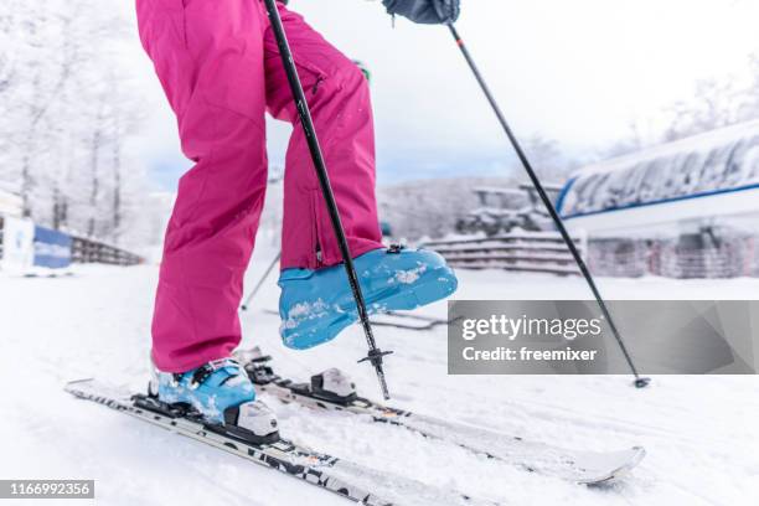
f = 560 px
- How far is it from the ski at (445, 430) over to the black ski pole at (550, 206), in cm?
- 60.2 centimeters
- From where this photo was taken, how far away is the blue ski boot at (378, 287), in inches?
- 37.9 inches
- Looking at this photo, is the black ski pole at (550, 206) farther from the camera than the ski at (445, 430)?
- yes
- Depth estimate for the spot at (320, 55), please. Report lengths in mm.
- 1080 millimeters
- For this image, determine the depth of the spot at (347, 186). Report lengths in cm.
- 104.7 centimeters
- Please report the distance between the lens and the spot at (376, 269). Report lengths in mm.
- 969 millimeters
